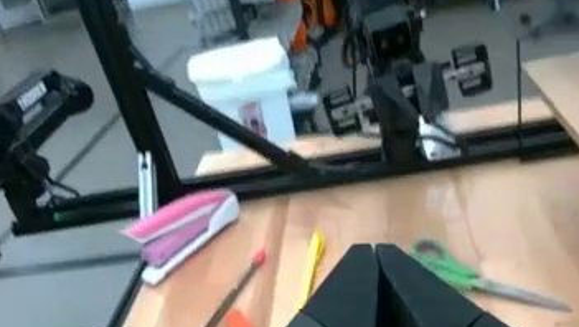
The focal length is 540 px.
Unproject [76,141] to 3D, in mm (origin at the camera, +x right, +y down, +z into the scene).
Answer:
(-1400, -145, 3605)

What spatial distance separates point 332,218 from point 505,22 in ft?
10.53

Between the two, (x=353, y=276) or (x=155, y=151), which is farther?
(x=155, y=151)

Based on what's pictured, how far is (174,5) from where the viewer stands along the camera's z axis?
175.13 inches

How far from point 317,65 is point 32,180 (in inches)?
106.65

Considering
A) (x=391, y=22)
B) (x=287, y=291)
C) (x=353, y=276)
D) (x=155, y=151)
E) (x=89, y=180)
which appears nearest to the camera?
(x=353, y=276)

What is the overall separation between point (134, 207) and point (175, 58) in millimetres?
2876

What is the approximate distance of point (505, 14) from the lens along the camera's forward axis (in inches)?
141.15

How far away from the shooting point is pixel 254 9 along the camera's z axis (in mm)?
2834

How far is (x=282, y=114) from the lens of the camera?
239.8 cm

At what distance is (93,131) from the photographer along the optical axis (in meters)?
3.69

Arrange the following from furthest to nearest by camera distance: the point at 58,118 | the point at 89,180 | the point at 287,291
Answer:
1. the point at 89,180
2. the point at 58,118
3. the point at 287,291

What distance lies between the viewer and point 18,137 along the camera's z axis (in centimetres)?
82.6

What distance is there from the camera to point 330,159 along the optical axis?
0.81 m

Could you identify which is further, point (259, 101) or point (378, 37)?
point (259, 101)

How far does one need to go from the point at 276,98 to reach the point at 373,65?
1785 millimetres

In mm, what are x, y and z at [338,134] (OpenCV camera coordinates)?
(56, -32, 592)

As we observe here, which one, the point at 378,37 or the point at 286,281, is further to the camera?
the point at 286,281

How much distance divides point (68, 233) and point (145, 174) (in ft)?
6.46

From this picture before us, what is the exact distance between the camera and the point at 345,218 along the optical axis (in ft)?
2.32

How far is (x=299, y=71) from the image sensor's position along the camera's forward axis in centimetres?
300.4

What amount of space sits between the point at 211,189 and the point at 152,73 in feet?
0.67

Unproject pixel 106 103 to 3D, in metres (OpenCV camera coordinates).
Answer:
(-1.369, -0.450, 4.093)
